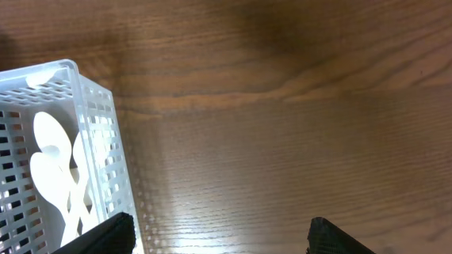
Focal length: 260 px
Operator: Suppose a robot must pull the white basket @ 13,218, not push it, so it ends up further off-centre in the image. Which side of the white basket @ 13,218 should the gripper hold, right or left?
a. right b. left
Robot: b
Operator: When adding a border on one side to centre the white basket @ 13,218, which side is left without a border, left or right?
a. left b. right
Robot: b
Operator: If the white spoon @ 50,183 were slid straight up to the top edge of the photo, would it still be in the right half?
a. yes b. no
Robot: b
